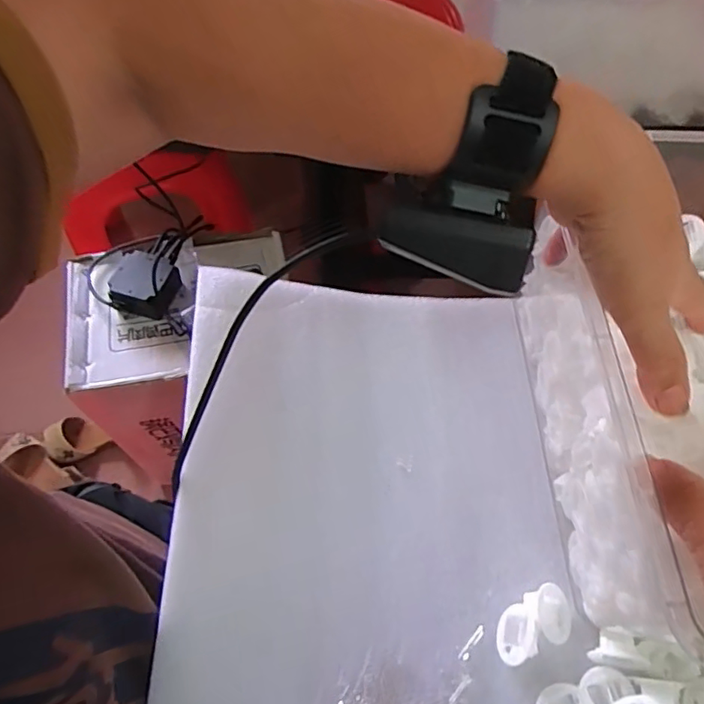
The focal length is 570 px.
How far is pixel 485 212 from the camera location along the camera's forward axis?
0.835 ft

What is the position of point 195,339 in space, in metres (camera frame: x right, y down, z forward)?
(-0.107, -0.008, 0.387)

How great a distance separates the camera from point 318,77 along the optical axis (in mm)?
230

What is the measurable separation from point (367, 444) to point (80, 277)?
0.615m

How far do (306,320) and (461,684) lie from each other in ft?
0.845

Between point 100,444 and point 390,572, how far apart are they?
3.065 feet

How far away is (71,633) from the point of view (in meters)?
0.250

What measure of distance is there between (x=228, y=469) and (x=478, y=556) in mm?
172

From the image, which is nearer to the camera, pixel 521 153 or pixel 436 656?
pixel 521 153

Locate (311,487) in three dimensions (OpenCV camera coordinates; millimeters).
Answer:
(-26, 89, 371)

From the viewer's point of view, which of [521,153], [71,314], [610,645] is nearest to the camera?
[521,153]

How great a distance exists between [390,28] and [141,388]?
642mm

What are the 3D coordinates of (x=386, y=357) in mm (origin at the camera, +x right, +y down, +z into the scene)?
(26, 4, 426)

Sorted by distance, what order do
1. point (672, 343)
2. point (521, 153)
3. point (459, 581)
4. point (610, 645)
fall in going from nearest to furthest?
point (521, 153) → point (672, 343) → point (610, 645) → point (459, 581)

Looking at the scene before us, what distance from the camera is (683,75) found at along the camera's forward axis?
54.3 cm

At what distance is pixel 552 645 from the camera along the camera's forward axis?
0.335 m

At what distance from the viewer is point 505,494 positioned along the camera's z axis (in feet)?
1.273

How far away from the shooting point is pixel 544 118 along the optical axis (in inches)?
8.78

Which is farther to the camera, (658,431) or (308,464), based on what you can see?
(308,464)

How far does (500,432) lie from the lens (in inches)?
15.98

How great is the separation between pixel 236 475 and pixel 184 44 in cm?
24.5

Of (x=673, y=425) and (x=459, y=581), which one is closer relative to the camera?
(x=673, y=425)

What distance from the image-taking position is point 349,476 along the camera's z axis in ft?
1.247
